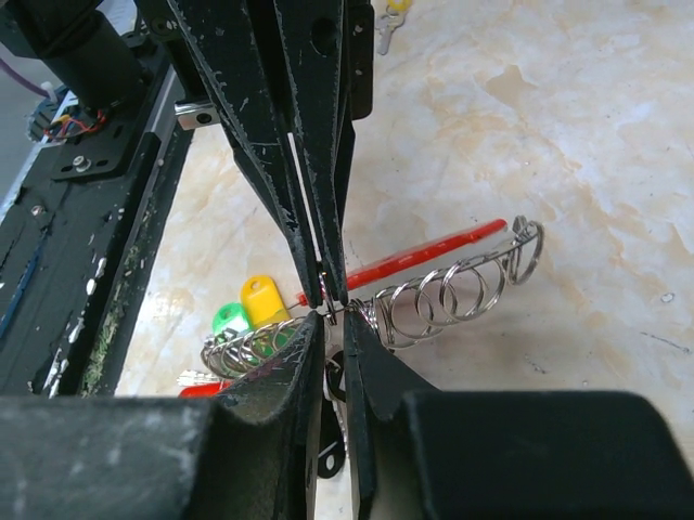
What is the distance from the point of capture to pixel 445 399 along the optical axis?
38mm

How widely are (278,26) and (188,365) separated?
19.2cm

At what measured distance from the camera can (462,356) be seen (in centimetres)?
20.5

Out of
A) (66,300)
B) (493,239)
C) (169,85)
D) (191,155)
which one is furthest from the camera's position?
(169,85)

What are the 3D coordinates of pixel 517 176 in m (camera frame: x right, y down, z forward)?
(0.100, -0.051, 0.247)

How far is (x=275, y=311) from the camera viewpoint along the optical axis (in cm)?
23.9

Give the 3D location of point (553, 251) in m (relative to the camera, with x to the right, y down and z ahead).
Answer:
(0.107, -0.006, 0.219)

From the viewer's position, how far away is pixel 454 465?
0.118 ft

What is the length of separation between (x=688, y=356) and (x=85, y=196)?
0.399 metres

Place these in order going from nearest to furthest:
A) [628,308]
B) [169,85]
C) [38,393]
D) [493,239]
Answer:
[628,308] < [493,239] < [38,393] < [169,85]

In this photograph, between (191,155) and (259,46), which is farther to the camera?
(191,155)

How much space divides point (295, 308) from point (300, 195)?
12.1cm

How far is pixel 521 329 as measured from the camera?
204mm

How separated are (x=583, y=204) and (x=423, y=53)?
6.81 inches

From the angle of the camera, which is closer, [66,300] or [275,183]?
[275,183]

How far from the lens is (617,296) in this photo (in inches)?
7.86

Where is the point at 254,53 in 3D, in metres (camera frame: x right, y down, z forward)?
(-0.025, -0.056, 0.112)

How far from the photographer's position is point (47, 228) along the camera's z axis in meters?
0.325

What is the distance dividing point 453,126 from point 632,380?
0.587ft

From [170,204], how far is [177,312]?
0.372 feet

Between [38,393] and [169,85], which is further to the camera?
[169,85]

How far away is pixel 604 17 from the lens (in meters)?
0.291

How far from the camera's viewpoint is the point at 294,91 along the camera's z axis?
117 mm
